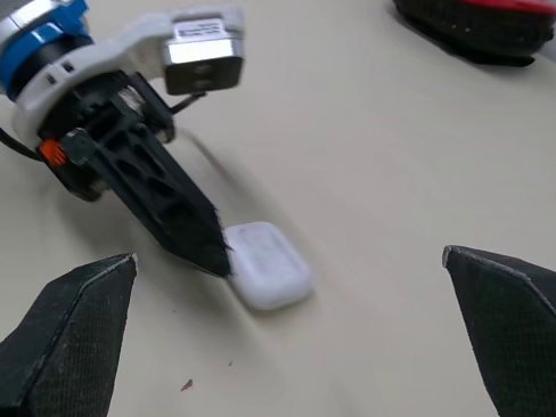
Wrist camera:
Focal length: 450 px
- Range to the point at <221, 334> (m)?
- 0.205 metres
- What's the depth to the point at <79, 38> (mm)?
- 197 millimetres
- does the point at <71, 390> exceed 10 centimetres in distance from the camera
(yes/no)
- no
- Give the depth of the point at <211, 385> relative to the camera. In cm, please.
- 18.5 centimetres
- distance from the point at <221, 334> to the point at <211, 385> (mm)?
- 26 millimetres
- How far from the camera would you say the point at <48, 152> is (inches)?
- 7.4 inches
